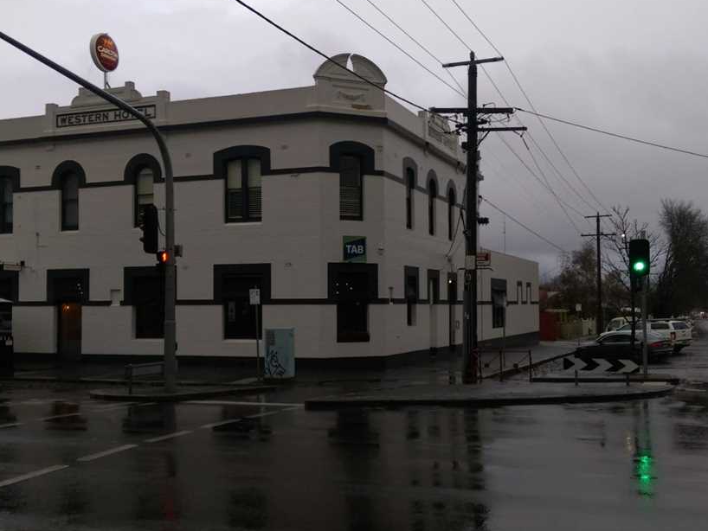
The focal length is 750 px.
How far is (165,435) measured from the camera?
1266 centimetres

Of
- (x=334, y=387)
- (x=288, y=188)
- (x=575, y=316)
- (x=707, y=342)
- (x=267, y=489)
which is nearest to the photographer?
(x=267, y=489)

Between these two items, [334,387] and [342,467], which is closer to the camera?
[342,467]

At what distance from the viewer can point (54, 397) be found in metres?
19.4

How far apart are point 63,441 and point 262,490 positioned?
517cm

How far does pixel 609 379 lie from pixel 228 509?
1651cm

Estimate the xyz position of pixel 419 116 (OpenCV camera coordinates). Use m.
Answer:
(2.64, -6.04, 30.30)

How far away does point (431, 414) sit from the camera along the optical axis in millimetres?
15136

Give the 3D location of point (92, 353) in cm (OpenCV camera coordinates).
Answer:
(-981, 329, 2801)

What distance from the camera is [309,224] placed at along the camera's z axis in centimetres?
2510

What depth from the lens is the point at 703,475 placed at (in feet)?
29.9

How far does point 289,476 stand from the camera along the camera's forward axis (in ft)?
30.4

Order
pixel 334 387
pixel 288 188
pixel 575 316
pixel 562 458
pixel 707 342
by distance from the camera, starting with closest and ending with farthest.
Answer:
pixel 562 458, pixel 334 387, pixel 288 188, pixel 707 342, pixel 575 316

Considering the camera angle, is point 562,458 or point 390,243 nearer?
point 562,458

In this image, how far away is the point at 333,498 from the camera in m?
8.09

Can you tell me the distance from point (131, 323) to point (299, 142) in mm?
9143

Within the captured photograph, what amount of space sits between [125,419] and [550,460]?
8645 millimetres

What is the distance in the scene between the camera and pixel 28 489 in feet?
28.4

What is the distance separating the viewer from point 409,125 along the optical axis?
28624 mm

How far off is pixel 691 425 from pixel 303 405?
318 inches

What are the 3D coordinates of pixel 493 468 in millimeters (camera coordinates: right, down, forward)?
(1792, 2602, 9590)

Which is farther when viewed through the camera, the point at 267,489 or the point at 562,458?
the point at 562,458

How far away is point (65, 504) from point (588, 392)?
12869 mm
